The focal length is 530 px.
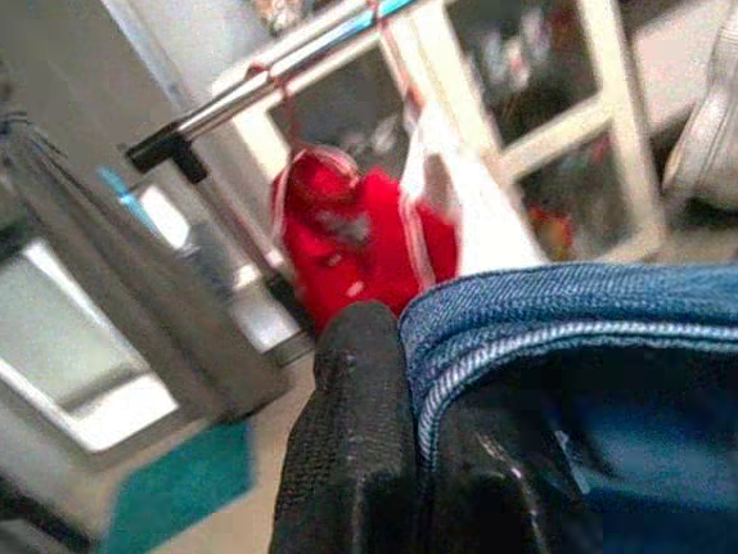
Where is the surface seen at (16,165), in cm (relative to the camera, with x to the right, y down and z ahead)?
(-78.3, -24.8, 114.4)

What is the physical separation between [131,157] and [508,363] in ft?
1.66

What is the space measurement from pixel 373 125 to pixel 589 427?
3.230ft

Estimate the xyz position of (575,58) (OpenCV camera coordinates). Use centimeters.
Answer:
(40.0, -42.4, 102.3)

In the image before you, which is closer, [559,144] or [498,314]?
[498,314]

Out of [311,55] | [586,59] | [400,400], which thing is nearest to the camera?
[400,400]

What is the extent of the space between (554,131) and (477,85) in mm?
201

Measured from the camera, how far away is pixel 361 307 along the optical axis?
0.08 m

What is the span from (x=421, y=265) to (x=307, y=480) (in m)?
0.43

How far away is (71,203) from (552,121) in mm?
1069

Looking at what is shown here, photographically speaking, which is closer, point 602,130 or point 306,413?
point 306,413

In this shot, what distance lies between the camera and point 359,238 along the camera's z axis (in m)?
0.56

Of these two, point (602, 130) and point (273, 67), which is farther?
point (602, 130)

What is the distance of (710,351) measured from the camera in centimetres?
6.4

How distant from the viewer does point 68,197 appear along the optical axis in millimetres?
1175

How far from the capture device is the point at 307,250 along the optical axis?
58.0 centimetres

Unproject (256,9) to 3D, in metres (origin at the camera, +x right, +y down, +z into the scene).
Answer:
(-0.248, -0.589, 1.152)

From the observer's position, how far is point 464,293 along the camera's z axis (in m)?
0.07

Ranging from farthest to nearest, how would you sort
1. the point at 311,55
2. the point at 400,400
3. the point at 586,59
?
the point at 586,59 → the point at 311,55 → the point at 400,400

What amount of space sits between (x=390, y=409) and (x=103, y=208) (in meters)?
1.31

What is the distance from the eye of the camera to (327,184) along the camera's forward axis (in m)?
0.55

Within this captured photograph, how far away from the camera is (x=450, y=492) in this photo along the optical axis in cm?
6.0

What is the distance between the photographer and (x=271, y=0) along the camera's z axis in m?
1.13
